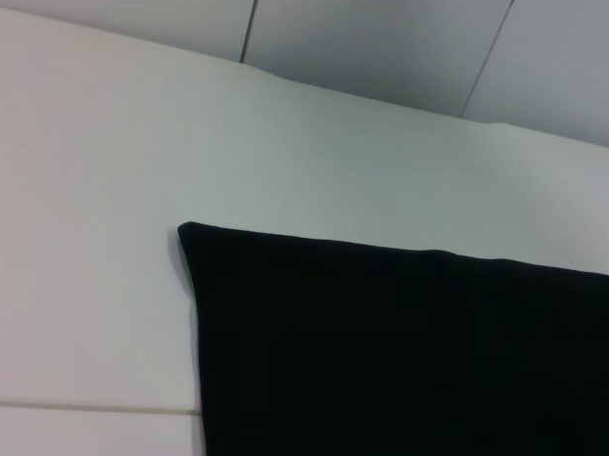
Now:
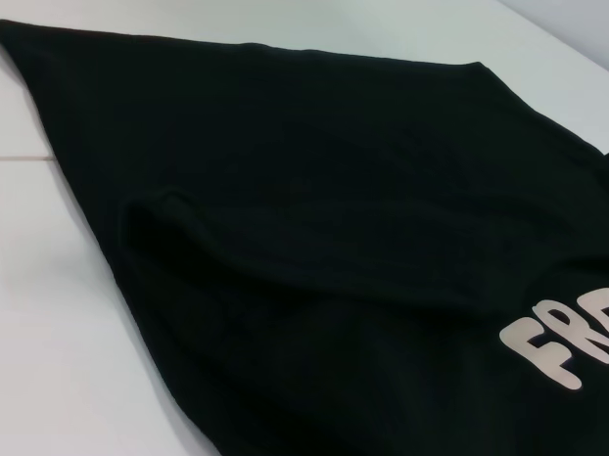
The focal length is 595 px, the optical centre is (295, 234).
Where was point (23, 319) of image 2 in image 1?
out of view
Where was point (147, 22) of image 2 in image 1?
[330, 219]
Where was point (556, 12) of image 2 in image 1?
out of view
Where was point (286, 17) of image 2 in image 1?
[479, 212]
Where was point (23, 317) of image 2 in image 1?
out of view
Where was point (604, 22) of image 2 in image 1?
out of view
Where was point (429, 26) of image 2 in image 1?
out of view
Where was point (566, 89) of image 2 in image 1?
out of view
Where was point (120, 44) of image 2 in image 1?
[299, 250]
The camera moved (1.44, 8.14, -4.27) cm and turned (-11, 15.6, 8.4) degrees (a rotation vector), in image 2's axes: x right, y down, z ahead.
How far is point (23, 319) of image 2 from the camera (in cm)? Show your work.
Match in image 1: out of view, so can't triangulate
Estimated depth ≈ 24.8 cm
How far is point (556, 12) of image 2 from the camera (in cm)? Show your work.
Match in image 1: out of view, so can't triangulate
Estimated depth ≈ 101.6 cm
